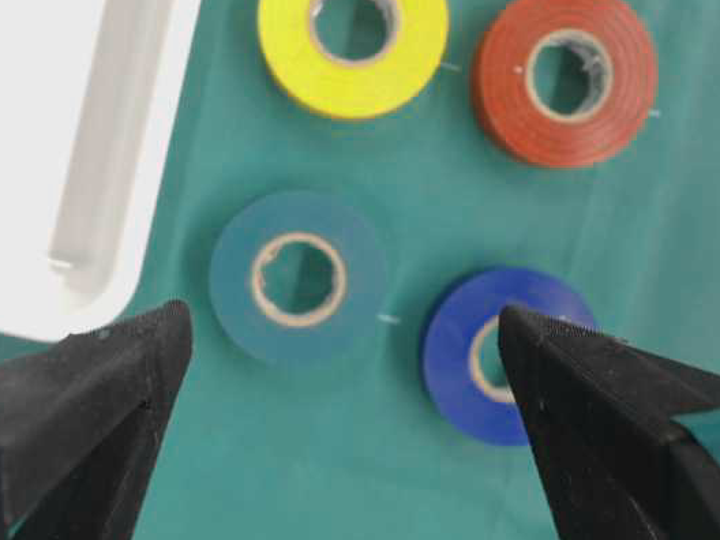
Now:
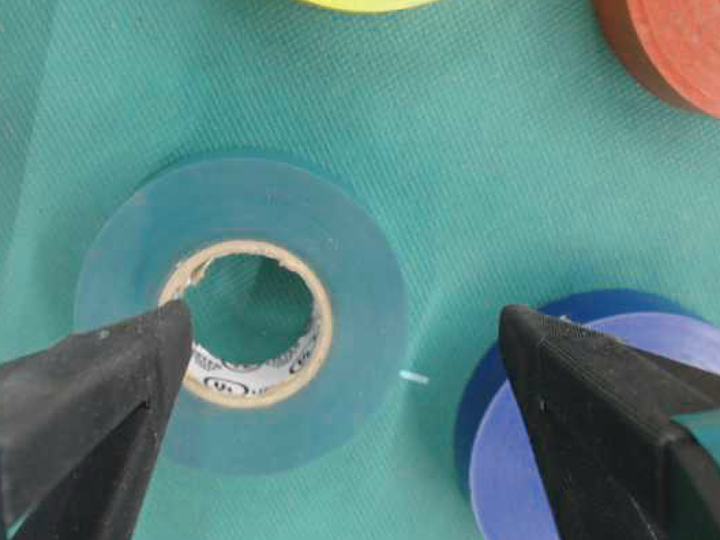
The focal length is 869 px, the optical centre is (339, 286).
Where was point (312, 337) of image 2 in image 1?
[334, 289]
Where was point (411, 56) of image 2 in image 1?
[380, 141]
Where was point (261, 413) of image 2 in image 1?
[305, 331]
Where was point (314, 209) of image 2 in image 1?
[334, 217]
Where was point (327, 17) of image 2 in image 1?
[336, 122]
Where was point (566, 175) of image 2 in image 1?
[468, 201]
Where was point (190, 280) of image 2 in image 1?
[270, 256]
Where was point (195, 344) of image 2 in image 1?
[269, 301]
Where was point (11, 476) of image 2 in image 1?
on the gripper
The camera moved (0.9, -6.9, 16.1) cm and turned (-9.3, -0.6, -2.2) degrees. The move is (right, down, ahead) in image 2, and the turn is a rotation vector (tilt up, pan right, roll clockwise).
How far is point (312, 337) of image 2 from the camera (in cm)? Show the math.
Match in image 1: (334, 289)
Lens distortion: small
Corrected for the turn = (334, 289) rotated by (9.3, 0.6, 2.2) degrees = (346, 147)
Shift in y = 147 − 337 = -190 px
Pixels from centre = 147 − 286 = -139 px
Depth = (focal length × move down − pixels from centre × move ahead) / shift = (869 × (-6.9) − (-139) × 16.1) / (-190) = (-5996.1 − (-2237.9)) / (-190) = -3758.2 / (-190) = 19.8 cm
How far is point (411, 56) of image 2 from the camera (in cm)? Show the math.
Match in image 1: (380, 141)
Lens distortion: small
Corrected for the turn = (380, 141) rotated by (9.3, 0.6, 2.2) degrees = (400, -8)
Shift in y = -8 − 56 = -64 px
Pixels from centre = -8 − 286 = -294 px
Depth = (focal length × move down − pixels from centre × move ahead) / shift = (869 × (-6.9) − (-294) × 16.1) / (-64) = (-5996.1 − (-4733.4)) / (-64) = -1262.7 / (-64) = 19.7 cm
